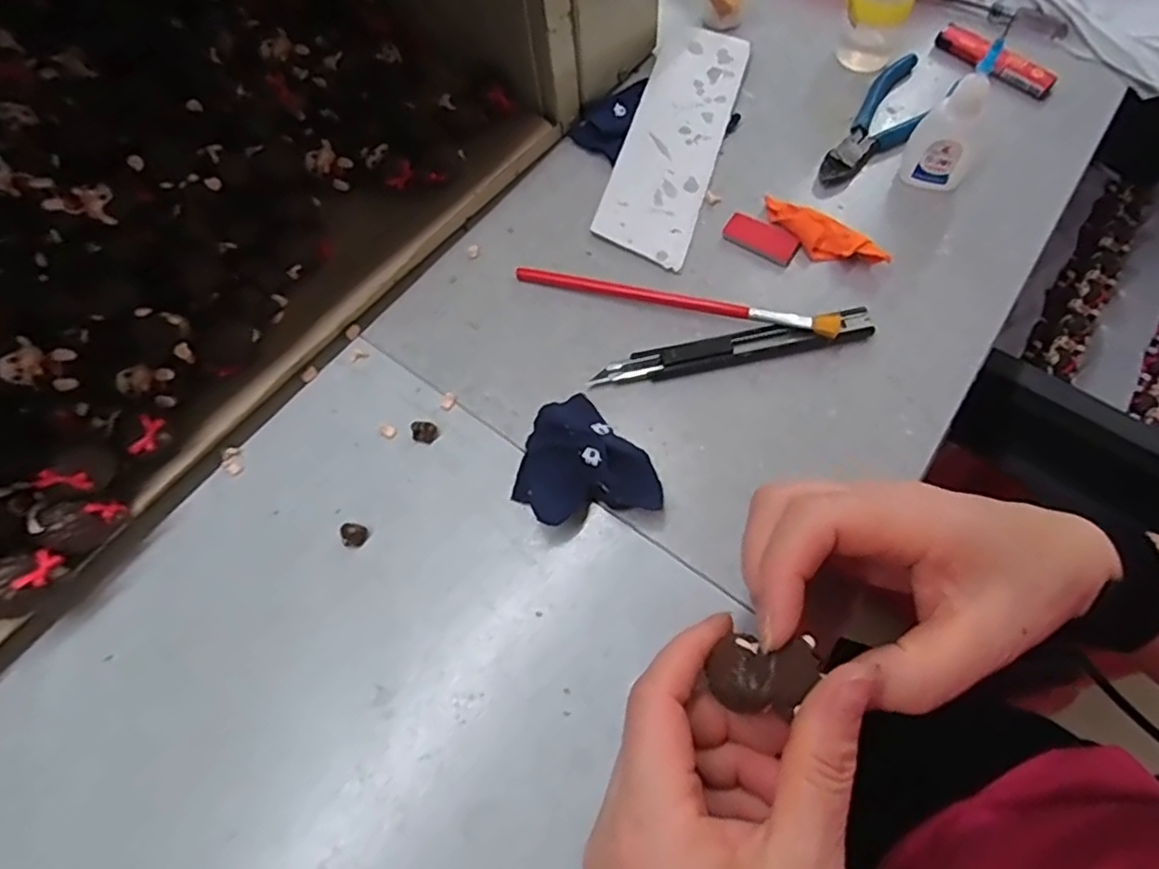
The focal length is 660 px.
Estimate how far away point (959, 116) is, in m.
0.339
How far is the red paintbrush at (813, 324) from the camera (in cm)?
33.6
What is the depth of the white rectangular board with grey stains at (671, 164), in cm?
39.4
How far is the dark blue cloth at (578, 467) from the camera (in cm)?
29.3
